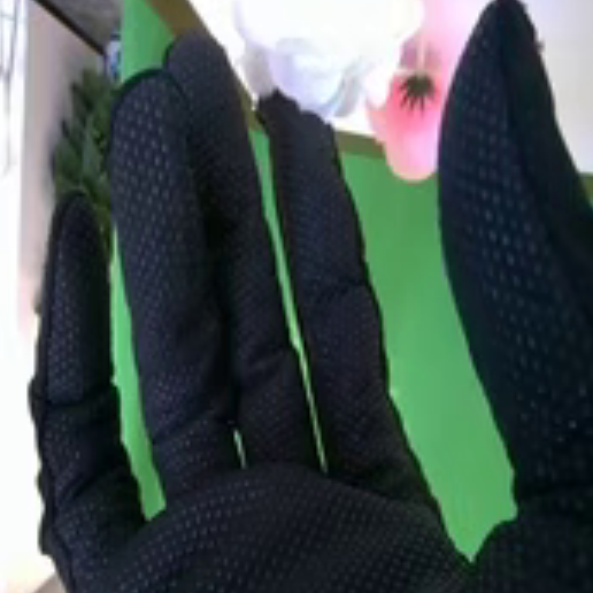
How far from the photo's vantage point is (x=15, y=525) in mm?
2843

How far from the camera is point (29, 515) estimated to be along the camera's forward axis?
116.35 inches

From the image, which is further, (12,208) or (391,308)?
(12,208)

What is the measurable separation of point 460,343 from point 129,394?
0.70 metres

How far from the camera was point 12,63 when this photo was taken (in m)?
2.60

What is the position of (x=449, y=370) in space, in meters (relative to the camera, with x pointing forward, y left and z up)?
(0.723, -0.281, -0.077)

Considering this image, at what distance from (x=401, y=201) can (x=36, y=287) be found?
301.3 centimetres

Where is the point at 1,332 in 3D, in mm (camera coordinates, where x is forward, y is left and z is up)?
(2699, 2131, -146)

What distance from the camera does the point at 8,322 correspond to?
8.846ft

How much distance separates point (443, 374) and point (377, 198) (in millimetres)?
221

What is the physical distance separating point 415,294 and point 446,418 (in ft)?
0.46

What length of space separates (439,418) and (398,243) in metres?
0.20

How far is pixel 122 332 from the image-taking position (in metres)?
0.85

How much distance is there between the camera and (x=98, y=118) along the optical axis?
3002 millimetres

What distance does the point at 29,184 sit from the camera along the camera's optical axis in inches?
106.99

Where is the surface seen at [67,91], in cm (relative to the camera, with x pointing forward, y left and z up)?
(296.5, 177.6, 89.4)

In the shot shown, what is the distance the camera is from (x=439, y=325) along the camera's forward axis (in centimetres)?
73.3

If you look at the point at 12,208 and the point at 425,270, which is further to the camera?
the point at 12,208

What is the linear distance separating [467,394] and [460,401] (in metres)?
0.01

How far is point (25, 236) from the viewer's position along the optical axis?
272.3 cm
